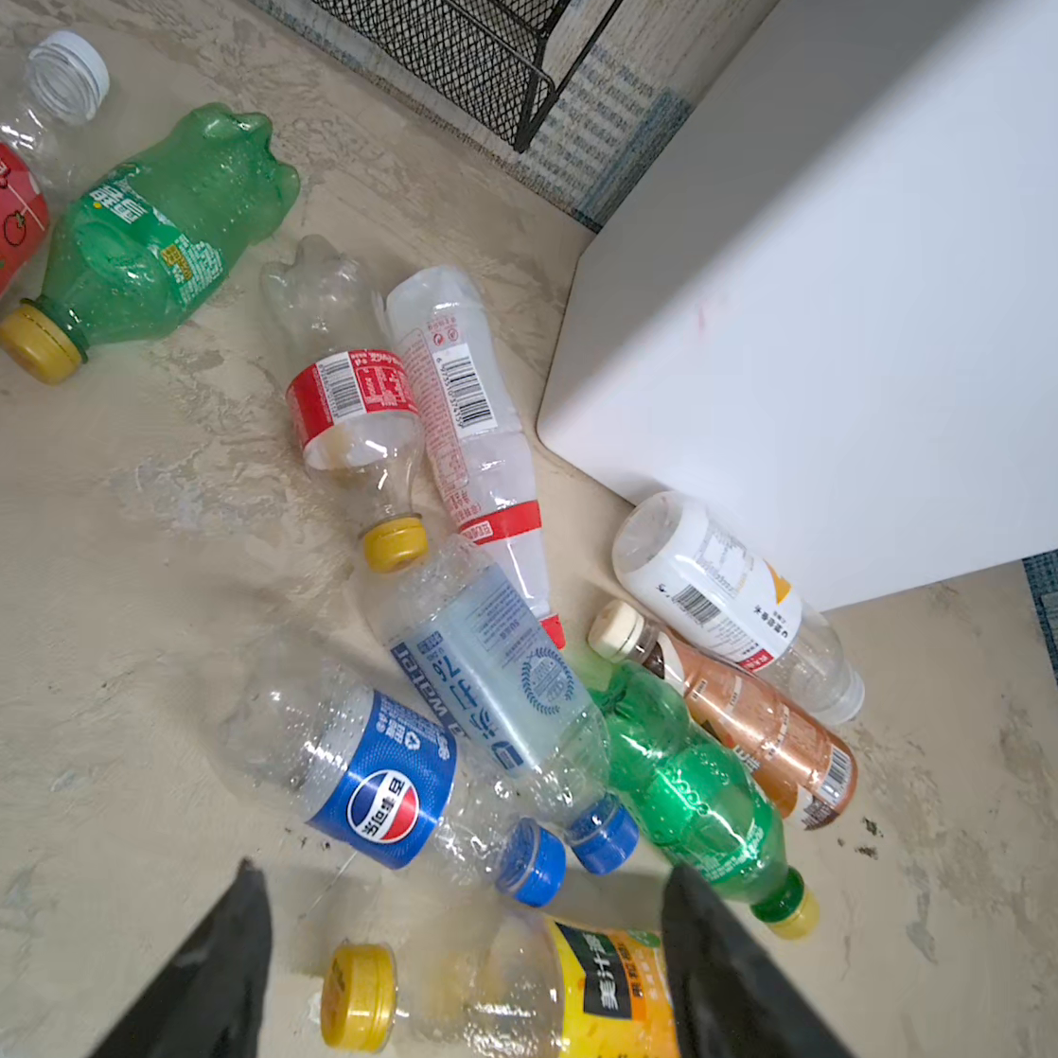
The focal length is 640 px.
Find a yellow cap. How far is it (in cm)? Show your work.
Pixel: (360, 981)
Opposite edges: (323, 992), (395, 1002)
Span in the image = √((395 - 323)² + (1002 - 992)²) = 73 px
Actual span ≈ 2.7 cm
Distance from the camera = focal length · actual span / span in the image = 640 · 2.7 / 73 = 23.7 cm
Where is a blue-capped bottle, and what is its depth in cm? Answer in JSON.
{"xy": [334, 752], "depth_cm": 23.5}
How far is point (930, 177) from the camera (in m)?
0.232
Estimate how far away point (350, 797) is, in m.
0.234
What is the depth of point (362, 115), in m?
0.456
